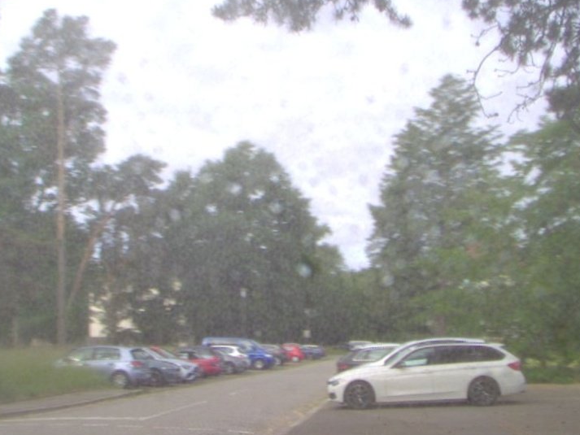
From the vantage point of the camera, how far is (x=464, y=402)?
1965cm

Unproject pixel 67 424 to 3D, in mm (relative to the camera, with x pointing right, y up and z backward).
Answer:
(-4161, -3686, -14289)

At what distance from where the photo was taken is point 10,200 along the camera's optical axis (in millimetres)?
72552

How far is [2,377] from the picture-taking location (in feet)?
64.5

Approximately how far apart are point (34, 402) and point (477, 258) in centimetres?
1602

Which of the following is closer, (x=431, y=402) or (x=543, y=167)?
(x=431, y=402)

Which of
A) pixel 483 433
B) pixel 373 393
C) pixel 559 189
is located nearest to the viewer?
pixel 483 433

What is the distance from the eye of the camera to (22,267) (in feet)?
98.4

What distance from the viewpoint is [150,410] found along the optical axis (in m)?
17.4

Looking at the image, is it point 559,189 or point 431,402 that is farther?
point 559,189

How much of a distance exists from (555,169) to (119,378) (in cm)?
1651

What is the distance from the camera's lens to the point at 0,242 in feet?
89.0

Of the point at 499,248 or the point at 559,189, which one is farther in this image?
the point at 499,248

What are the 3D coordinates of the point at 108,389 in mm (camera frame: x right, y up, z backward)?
(-5800, -5223, -24688)

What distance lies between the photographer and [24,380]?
21098mm

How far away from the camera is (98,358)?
26.8 meters

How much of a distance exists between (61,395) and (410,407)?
31.5 ft

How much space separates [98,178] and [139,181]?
12.6 feet

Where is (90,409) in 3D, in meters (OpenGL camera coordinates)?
(-4.73, -4.34, -18.27)

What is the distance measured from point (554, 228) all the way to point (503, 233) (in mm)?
2775

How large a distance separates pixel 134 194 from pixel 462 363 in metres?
64.8

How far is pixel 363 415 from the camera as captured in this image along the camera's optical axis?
16424mm

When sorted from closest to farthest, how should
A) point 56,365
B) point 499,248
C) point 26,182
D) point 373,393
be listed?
point 373,393 < point 56,365 < point 499,248 < point 26,182
